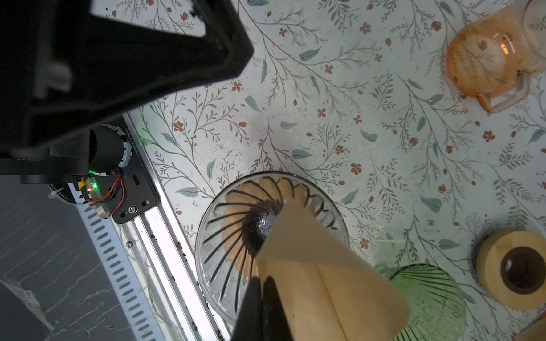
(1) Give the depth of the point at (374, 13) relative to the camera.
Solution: 320 millimeters
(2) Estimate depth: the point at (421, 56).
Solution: 322 millimeters
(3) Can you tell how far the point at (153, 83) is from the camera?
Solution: 64 millimeters
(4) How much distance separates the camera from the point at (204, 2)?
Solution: 60 millimeters
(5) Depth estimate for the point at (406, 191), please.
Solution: 319 millimeters
